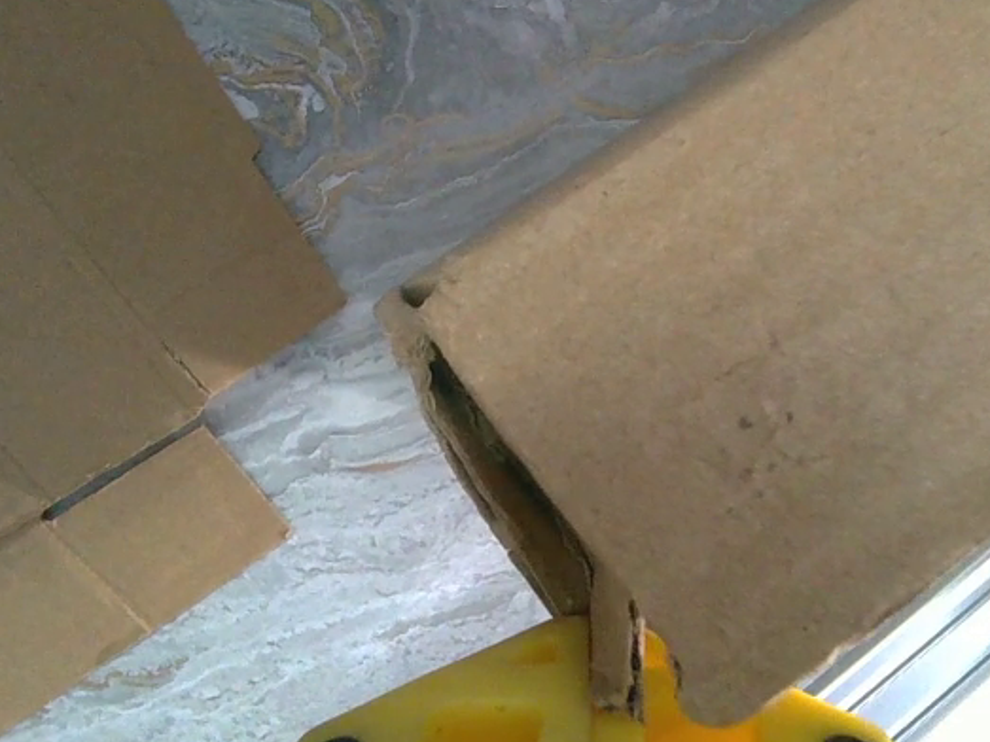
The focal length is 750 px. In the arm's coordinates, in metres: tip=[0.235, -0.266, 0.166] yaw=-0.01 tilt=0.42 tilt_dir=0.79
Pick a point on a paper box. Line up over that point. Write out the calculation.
Paper box: at (814, 305)
Where the gripper would land: (445, 425)
Offset right in the image ≈ 0.016 m
Offset up in the image ≈ 0.045 m
Image right, in the arm's axes = (cos(yaw), sin(yaw)) = (cos(-0.01), sin(-0.01)) = (1.000, -0.010)
Image up, in the arm's axes = (-sin(yaw), cos(yaw)) = (0.010, 1.000)
Move = offset right × image right + offset up × image up = 0.016 × (1.000, -0.010) + 0.045 × (0.010, 1.000) = (0.016, 0.045) m
Target = tip + move = (0.235, -0.266) + (0.016, 0.045) = (0.251, -0.221) m
Distance to move = √(0.016² + 0.045²) = 0.048 m
Lined up already (within 0.02 m)? 0.048 ≥ 0.02, so no
